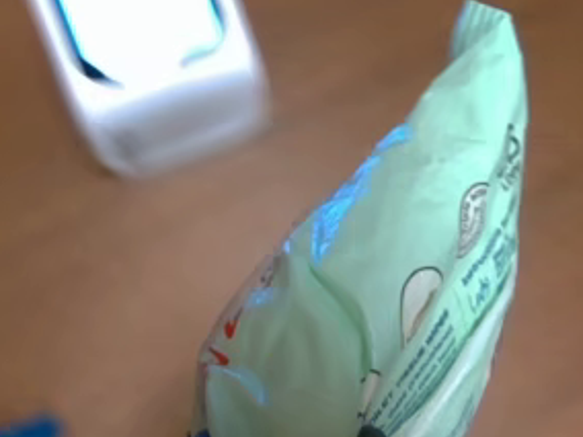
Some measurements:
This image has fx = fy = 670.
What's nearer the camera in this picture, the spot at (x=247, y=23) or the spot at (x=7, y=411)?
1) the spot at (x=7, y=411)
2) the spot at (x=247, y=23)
1)

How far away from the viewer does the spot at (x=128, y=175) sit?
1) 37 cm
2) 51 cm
1)

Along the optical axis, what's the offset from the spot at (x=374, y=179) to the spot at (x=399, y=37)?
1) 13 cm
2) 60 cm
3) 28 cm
3)

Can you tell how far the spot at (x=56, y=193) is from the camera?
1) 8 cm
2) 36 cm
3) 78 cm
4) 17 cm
2)

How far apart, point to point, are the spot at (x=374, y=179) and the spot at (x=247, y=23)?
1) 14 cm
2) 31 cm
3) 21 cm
2)

